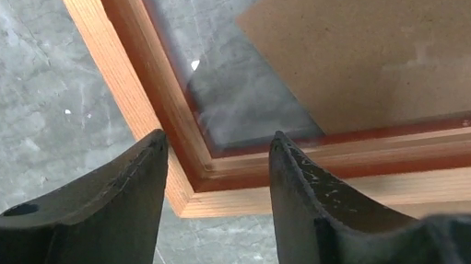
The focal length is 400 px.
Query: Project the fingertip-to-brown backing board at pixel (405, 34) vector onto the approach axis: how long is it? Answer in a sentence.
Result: The brown backing board at pixel (405, 34) lies ahead of the gripper tips, along the gripper axis, by 1.4 centimetres.
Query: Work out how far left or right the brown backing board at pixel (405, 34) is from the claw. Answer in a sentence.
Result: The lateral move that lines the hand up with the brown backing board at pixel (405, 34) is 6.1 centimetres to the right.
